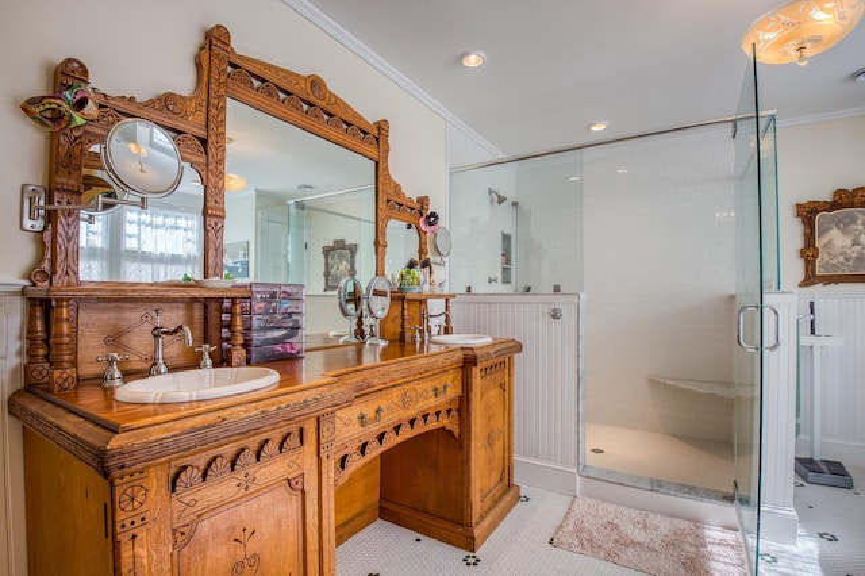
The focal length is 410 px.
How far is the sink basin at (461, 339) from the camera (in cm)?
224.7
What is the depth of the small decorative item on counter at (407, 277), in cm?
242.2
